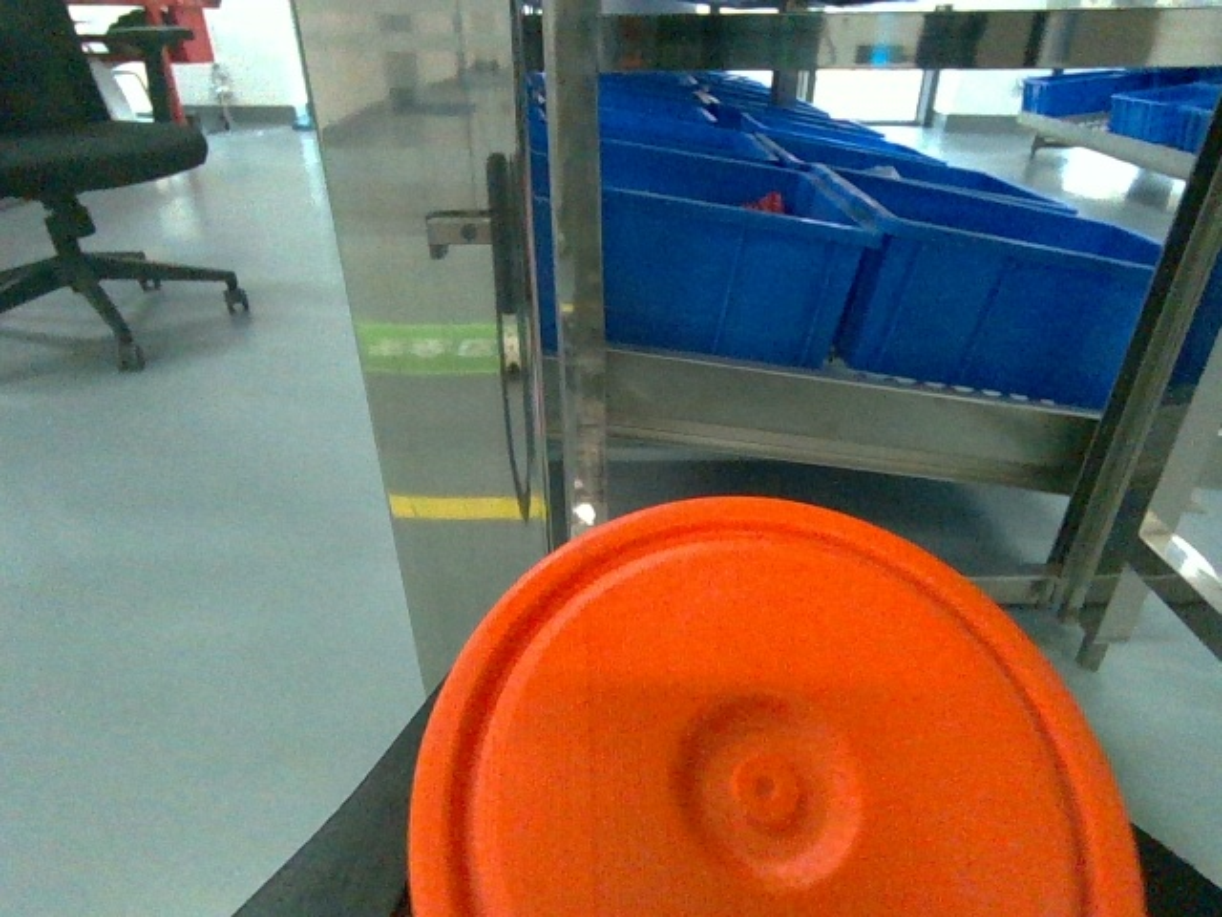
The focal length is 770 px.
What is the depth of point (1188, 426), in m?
0.722
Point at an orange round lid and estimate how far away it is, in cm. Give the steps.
Position in the image: (739, 707)
Edges: (436, 707), (1075, 707)
Span in pixels = 1075 − 436 = 639 px
Physical span ≈ 5.9 cm
Depth = focal length × physical span / span in pixels = 770 × 5.9 / 639 = 7.1 cm
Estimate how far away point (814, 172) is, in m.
1.054
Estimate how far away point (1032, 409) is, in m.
0.848
